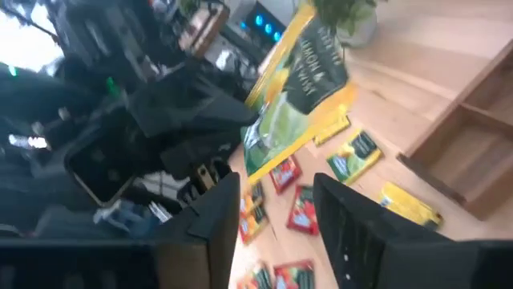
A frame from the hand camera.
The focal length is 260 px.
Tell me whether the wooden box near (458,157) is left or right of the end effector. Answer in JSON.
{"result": "right"}
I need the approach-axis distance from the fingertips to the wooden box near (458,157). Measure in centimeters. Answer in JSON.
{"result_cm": 16.1}
